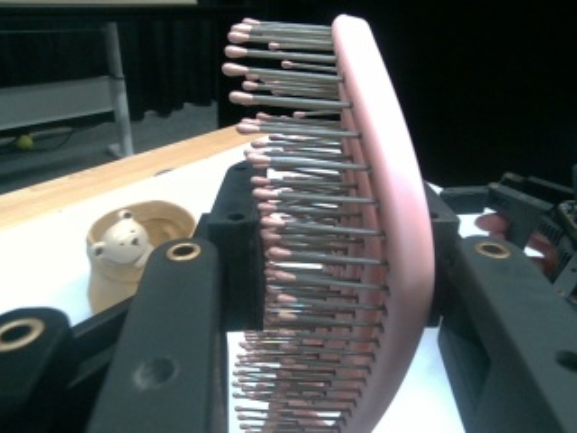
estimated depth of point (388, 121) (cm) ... 8
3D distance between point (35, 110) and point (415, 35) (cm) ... 143
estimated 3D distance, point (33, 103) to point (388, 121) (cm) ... 182
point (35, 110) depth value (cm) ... 155
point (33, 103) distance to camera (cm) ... 153
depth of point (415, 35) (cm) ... 116
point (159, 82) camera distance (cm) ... 226
